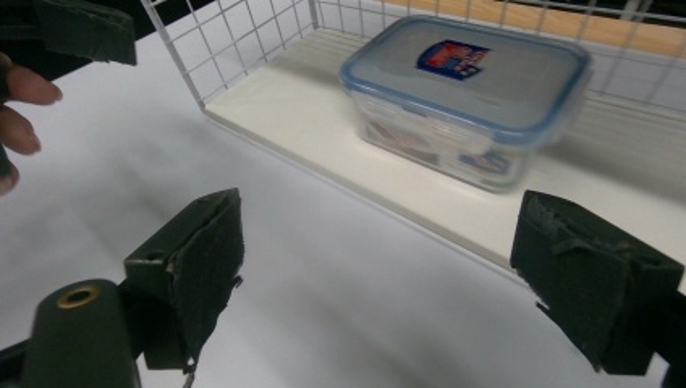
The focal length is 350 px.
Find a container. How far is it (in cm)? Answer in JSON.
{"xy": [465, 91], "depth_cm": 18.3}
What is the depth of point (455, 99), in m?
0.180
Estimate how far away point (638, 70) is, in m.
0.264
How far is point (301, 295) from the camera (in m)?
0.192
